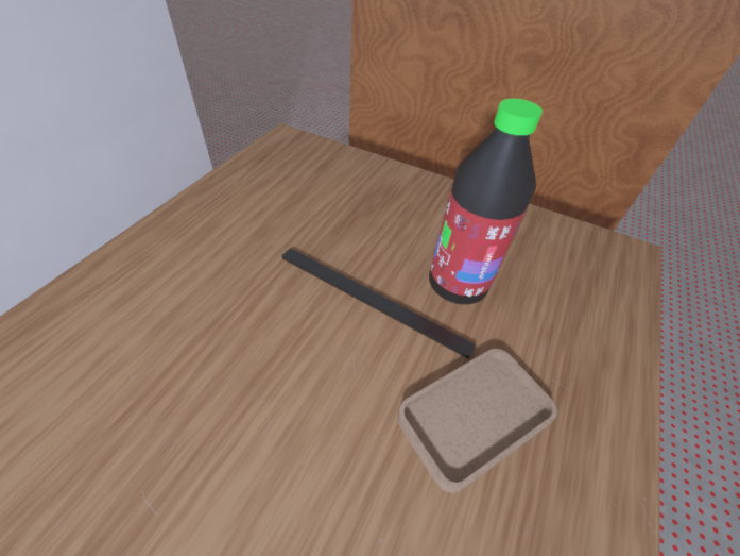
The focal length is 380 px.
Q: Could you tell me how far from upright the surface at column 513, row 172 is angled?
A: Approx. 27°.
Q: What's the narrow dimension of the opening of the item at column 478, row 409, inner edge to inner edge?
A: Approx. 6.6 cm.
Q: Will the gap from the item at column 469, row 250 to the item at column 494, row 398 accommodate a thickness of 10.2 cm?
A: No.
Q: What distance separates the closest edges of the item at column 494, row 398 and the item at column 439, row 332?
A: Approx. 0.6 cm.
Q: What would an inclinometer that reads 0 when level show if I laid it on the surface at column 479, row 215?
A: Approx. 89°.
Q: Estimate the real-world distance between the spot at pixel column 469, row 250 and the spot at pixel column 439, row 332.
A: Approx. 8.4 cm.
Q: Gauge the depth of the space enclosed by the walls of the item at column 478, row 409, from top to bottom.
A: Approx. 1.0 cm.
